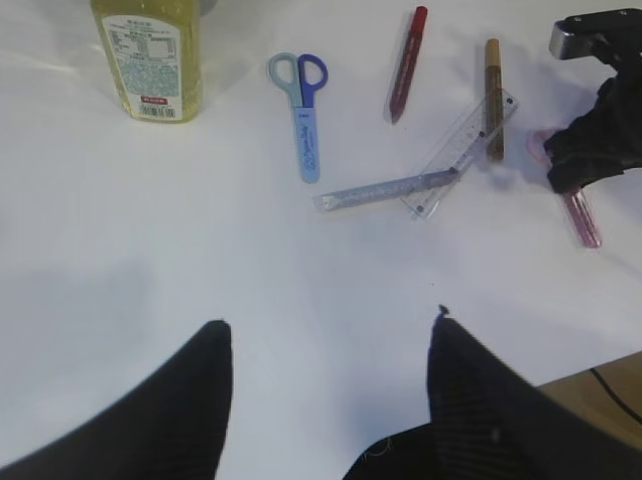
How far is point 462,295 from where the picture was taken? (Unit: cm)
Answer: 41.5cm.
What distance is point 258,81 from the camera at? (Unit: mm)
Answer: 431mm.
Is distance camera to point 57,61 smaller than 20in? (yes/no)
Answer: Yes.
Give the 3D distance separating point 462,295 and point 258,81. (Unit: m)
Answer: 0.254m.
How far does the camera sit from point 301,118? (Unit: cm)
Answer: 42.3cm.
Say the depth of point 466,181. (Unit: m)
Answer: 0.446m.
